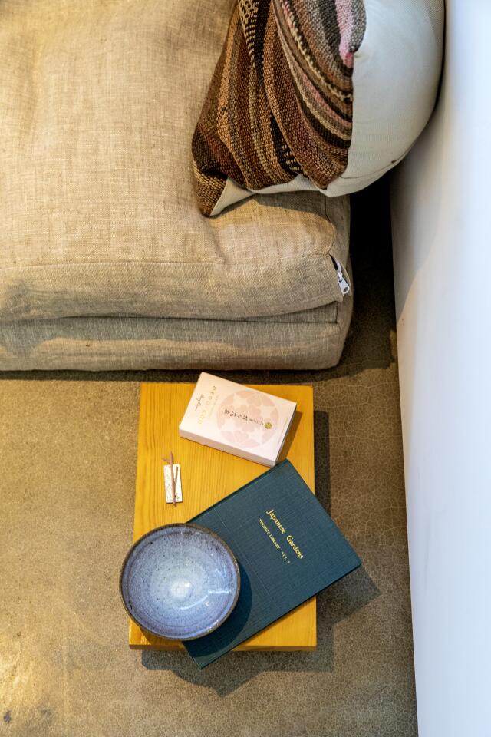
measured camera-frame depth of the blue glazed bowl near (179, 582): 158 centimetres.
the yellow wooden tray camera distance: 170 centimetres.
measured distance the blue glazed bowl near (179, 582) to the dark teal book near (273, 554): 15 centimetres.
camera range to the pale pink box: 172 centimetres.
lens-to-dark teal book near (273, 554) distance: 164 centimetres.
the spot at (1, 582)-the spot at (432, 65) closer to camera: The spot at (432, 65).
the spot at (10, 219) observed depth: 167 centimetres.
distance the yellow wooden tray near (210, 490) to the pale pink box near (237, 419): 12 centimetres.
